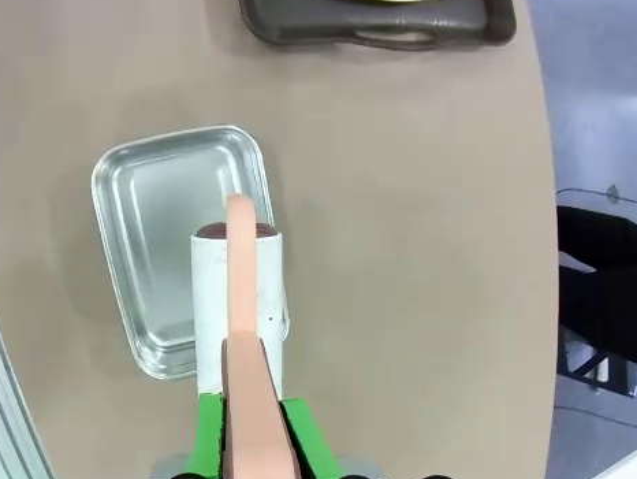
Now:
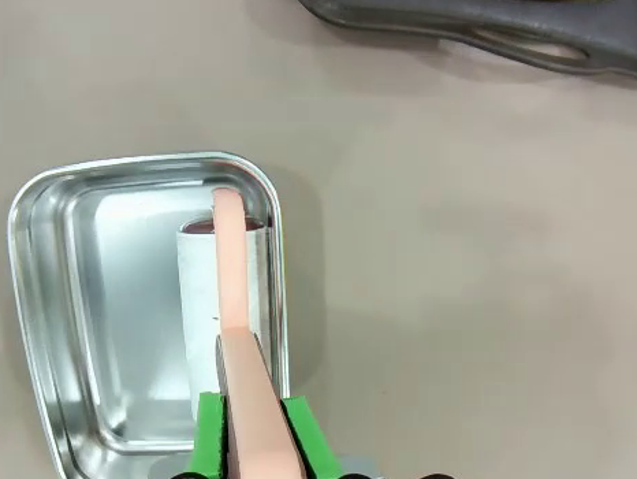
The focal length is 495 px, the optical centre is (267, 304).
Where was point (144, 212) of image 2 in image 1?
[163, 174]
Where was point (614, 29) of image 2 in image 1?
[454, 13]
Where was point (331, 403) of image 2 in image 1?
[302, 286]
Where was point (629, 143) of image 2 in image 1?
[474, 87]
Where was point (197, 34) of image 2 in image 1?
[184, 56]
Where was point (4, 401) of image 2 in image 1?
[68, 331]
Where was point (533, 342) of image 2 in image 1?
[430, 228]
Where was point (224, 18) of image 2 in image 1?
[200, 44]
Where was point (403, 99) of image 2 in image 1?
[318, 82]
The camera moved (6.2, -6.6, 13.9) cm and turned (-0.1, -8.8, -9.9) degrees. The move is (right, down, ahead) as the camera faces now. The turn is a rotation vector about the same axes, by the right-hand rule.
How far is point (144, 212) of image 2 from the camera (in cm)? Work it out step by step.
In image 1: (163, 174)
Lens distortion: small
Corrected for the turn = (163, 174) rotated by (0.1, 8.8, 9.9) degrees = (263, 166)
Shift in x = 263 - 144 = 119 px
Pixels from centre = 263 - 267 = -4 px
Depth = (focal length * move right - pixels from centre * move ahead) / shift = (495 * 6.2 - (-4) * 13.9) / 119 = (3069 - (-55.6)) / 119 = 3124.6 / 119 = 26.3 cm
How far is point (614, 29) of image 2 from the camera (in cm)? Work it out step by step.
In image 1: (454, 13)
Lens distortion: too large to triangulate
Depth by eye ~ 23.1 cm
